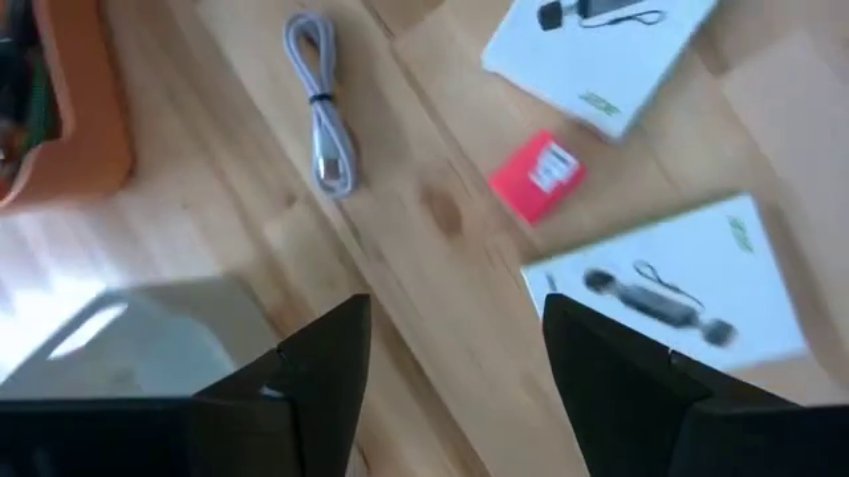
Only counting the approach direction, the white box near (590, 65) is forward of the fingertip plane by 14 centimeters.
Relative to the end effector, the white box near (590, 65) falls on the right.
